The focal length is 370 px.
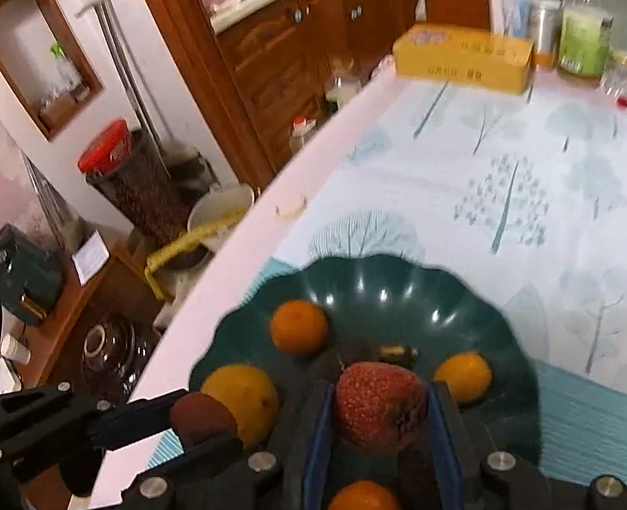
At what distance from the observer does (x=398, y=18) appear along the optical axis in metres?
1.734

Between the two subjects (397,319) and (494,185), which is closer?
(397,319)

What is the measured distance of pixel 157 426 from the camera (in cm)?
15.3

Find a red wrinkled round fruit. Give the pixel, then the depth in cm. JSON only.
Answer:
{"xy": [381, 414], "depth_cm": 10.0}

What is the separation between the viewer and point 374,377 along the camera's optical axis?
0.108 m

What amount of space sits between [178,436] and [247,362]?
0.112 meters

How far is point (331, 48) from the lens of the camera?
1462mm

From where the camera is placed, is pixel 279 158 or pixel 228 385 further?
pixel 279 158

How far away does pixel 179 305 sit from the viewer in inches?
51.96

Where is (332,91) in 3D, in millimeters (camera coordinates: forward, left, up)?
(1510, -58, 723)

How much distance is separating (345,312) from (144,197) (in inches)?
41.85

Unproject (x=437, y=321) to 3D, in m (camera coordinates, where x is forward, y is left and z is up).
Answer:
(0.236, -0.084, -0.045)

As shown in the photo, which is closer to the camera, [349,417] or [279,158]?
[349,417]

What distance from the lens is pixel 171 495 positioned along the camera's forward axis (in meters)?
0.065

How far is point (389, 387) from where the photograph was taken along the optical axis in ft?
0.341

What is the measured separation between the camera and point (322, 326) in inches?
9.66

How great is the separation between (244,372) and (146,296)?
1.131 m

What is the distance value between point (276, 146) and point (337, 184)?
1.088m
